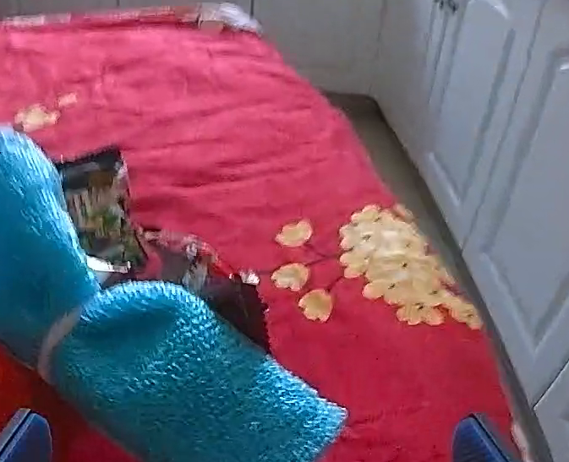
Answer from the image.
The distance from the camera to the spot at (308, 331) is 22 centimetres.
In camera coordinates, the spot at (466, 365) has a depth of 21 centimetres.
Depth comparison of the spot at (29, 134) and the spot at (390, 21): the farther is the spot at (390, 21).
